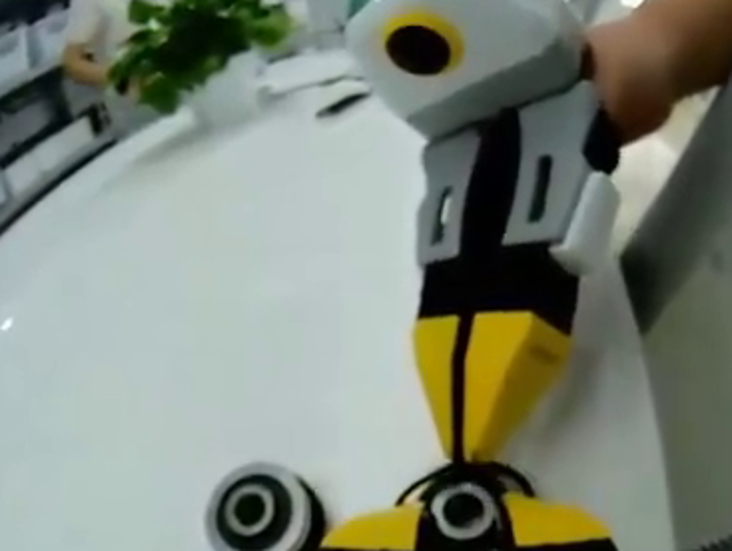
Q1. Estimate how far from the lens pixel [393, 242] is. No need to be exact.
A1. 0.28 m from the camera.

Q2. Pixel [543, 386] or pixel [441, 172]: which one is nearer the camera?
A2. Pixel [543, 386] is in front.

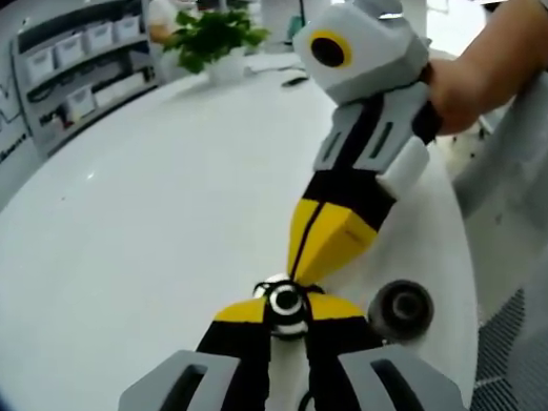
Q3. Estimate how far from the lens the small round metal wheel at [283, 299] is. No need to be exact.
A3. 0.13 m from the camera.

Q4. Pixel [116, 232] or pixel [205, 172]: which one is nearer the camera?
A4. Pixel [116, 232] is in front.

